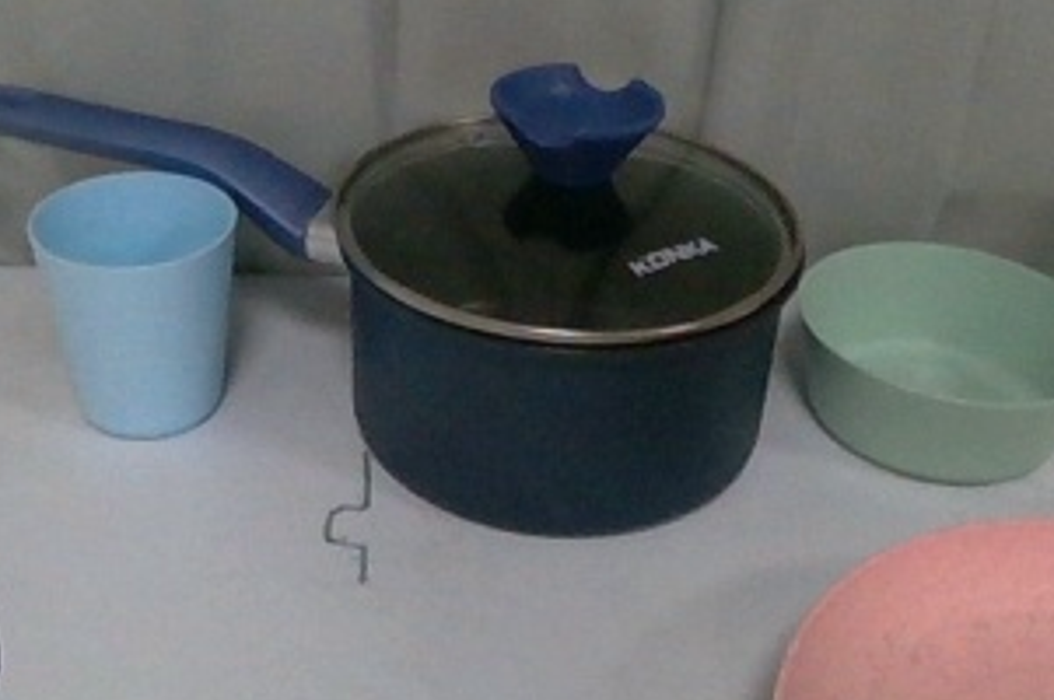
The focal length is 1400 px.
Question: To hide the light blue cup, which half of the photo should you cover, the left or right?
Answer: Left

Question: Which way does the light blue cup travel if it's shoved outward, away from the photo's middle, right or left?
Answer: Left

